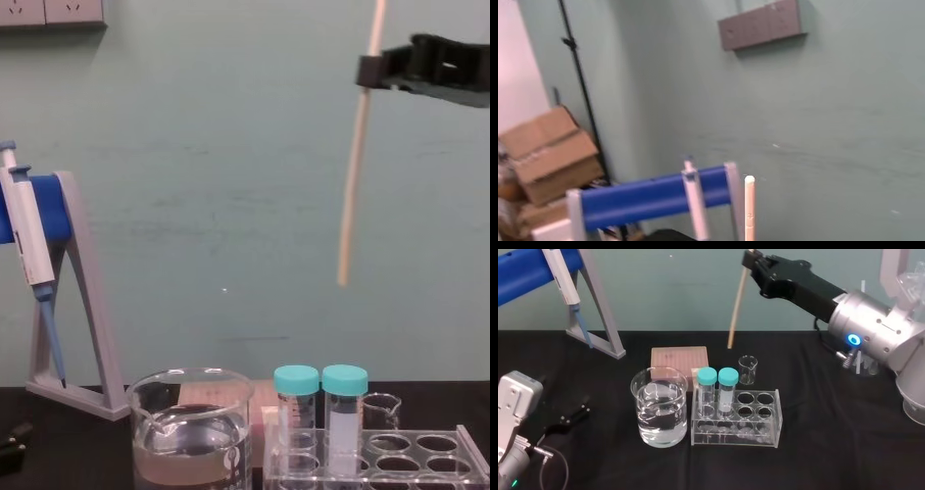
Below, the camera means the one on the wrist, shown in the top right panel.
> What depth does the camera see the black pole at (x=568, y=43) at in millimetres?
1039 millimeters
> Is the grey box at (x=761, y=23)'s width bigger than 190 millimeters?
no
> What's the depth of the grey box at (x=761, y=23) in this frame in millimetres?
784 millimeters
